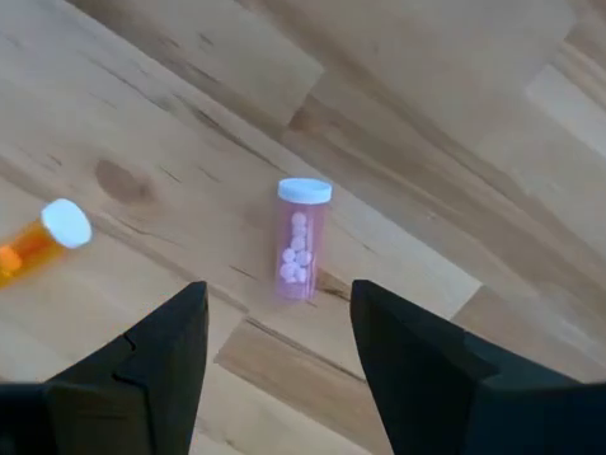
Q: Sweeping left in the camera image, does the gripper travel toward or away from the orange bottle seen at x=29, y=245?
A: toward
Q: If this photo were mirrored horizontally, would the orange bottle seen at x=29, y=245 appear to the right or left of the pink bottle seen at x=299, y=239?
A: right
